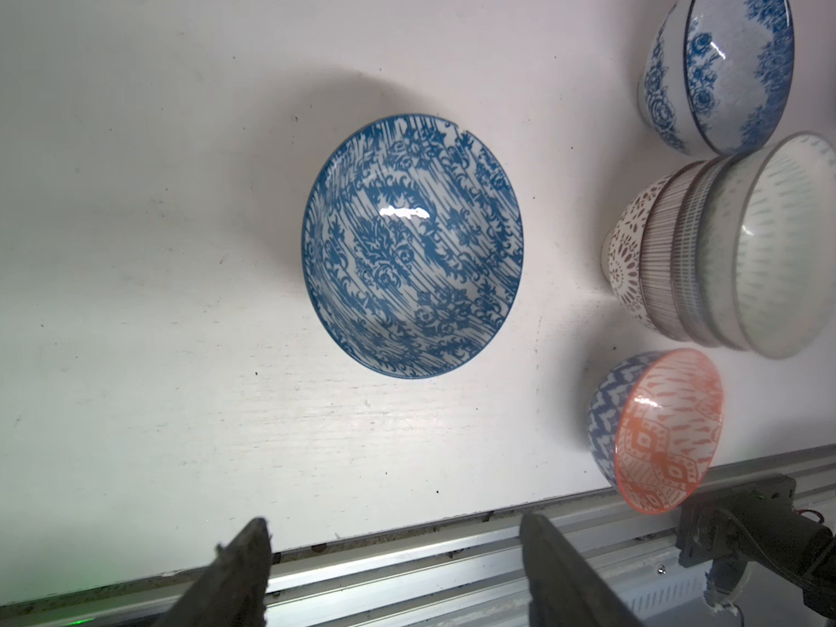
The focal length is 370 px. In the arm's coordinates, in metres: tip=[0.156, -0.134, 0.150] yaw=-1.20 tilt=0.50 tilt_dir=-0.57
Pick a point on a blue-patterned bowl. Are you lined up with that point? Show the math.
Blue-patterned bowl: pixel (610, 398)
Spot straight below the gripper: (307, 373)
Offset right in the picture: about 0.202 m
Offset up in the picture: about -0.029 m
Picture right, in the arm's axes = (cos(yaw), sin(yaw)) = (cos(-1.20), sin(-1.20)) = (0.362, -0.932)
Picture up, in the arm's axes = (-sin(yaw), cos(yaw)) = (0.932, 0.362)
Move = offset right * picture right + offset up * picture up = 0.202 * (0.362, -0.932) + (-0.029) * (0.932, 0.362) = (0.046, -0.199) m
Goal = tip + move = (0.156, -0.134) + (0.046, -0.199) = (0.202, -0.333) m
Length of the move = sqrt(0.046^2 + (-0.199)^2) = 0.204 m
Lined up (within 0.02 m)? 0.204 >= 0.02, so no
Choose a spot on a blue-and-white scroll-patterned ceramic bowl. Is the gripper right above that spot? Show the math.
Blue-and-white scroll-patterned ceramic bowl: pixel (413, 236)
Spot straight below the gripper: (307, 373)
Offset right in the picture: about 0.066 m
Offset up in the picture: about 0.076 m
Picture right, in the arm's axes = (cos(yaw), sin(yaw)) = (cos(-1.20), sin(-1.20)) = (0.362, -0.932)
Picture up, in the arm's axes = (-sin(yaw), cos(yaw)) = (0.932, 0.362)
Move = offset right * picture right + offset up * picture up = 0.066 * (0.362, -0.932) + 0.076 * (0.932, 0.362) = (0.095, -0.034) m
Goal = tip + move = (0.156, -0.134) + (0.095, -0.034) = (0.251, -0.168) m
Length of the move = sqrt(0.095^2 + (-0.034)^2) = 0.101 m
Lined up (within 0.02 m)? 0.101 >= 0.02, so no
